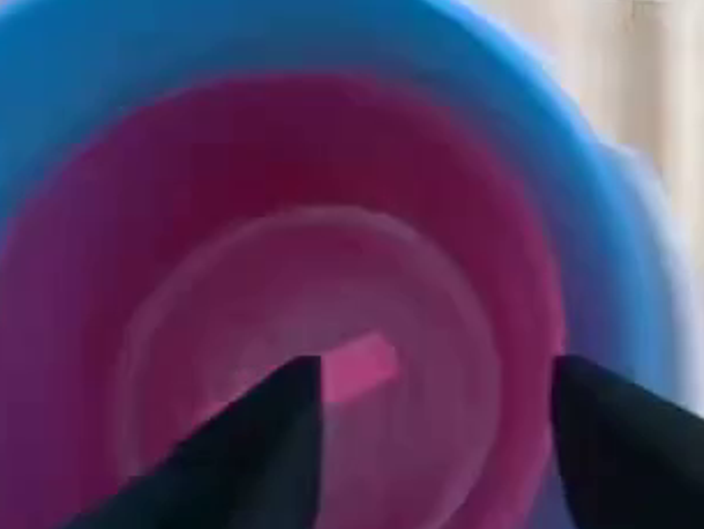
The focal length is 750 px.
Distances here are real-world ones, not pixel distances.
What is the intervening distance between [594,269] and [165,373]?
0.11 meters

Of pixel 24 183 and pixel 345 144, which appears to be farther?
pixel 345 144

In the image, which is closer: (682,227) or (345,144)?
(345,144)

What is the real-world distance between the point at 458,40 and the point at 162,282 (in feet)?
0.34

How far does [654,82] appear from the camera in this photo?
0.883ft

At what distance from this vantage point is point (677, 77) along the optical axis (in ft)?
0.88

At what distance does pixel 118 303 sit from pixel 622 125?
0.596 ft

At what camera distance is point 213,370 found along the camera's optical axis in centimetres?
19.8

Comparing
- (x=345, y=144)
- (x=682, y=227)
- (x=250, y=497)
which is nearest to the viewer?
(x=250, y=497)

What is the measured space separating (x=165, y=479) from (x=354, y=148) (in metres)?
0.13

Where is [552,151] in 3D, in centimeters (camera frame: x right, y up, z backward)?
(4.0, 2.2, -14.7)

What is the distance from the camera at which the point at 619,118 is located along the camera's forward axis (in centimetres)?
26.6

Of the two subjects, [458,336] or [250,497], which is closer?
[250,497]

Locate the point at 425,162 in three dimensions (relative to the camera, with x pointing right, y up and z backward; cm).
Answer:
(1.8, 2.5, -18.1)

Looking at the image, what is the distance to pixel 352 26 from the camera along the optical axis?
0.513 feet

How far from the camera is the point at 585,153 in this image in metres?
0.14

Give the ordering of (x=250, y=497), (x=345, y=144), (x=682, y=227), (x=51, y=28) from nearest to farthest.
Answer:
(x=250, y=497)
(x=51, y=28)
(x=345, y=144)
(x=682, y=227)

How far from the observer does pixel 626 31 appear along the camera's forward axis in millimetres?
273

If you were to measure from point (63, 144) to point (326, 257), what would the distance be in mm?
72

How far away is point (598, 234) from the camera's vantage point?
144 mm

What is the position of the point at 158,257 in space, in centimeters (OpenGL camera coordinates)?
(-5.1, 0.2, -20.1)

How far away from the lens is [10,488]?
0.527 ft

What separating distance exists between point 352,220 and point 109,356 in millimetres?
73
